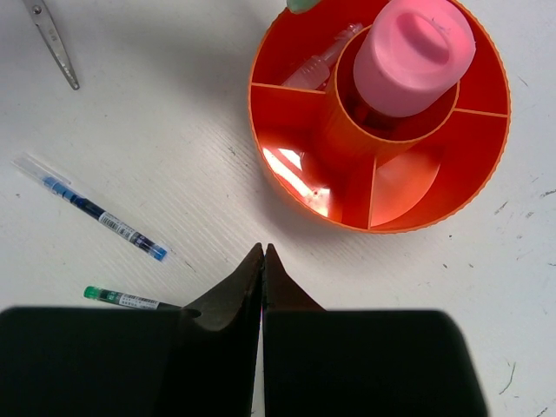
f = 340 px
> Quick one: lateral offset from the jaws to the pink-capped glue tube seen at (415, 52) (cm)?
Right 5.8 centimetres.
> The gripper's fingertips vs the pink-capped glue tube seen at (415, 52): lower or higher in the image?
Lower.
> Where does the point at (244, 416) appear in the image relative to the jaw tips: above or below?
Below.
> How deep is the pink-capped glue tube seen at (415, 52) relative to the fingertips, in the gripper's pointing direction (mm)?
46 millimetres.
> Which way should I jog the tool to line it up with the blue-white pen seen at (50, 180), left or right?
Left.
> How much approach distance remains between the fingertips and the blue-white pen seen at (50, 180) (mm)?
108 millimetres.
